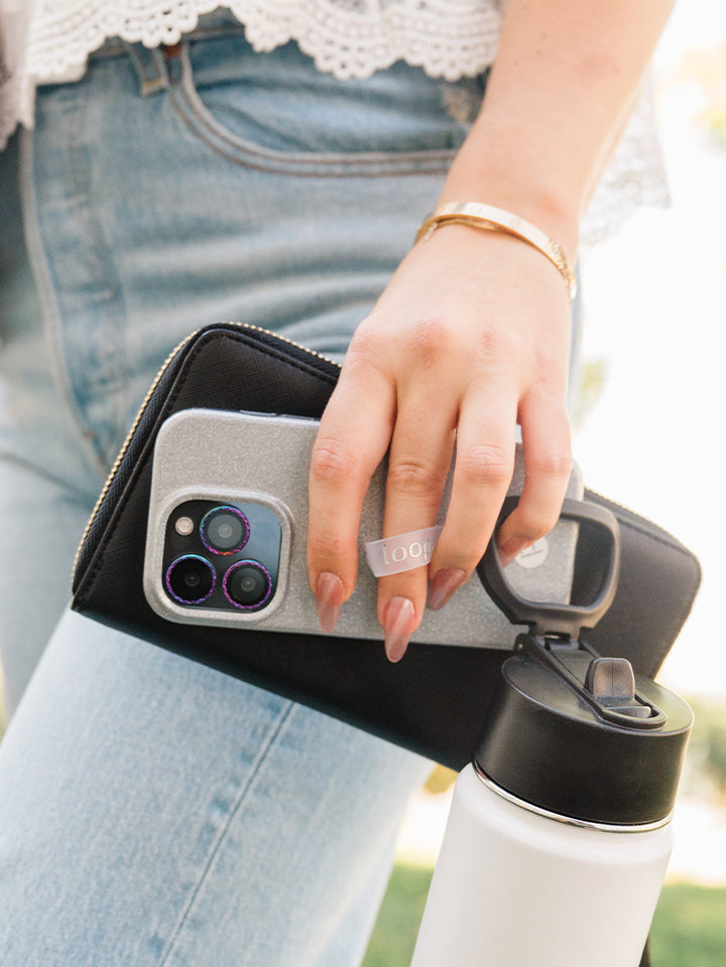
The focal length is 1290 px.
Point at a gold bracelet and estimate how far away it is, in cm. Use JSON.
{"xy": [501, 224], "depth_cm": 45.6}
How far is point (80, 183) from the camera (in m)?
0.553
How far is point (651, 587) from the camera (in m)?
0.497
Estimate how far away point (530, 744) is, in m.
0.376
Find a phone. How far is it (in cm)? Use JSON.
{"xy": [267, 527], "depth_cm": 45.4}
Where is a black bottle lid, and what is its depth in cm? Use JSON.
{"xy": [580, 707], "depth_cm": 37.8}
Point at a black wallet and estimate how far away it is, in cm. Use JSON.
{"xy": [325, 661], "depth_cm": 47.0}
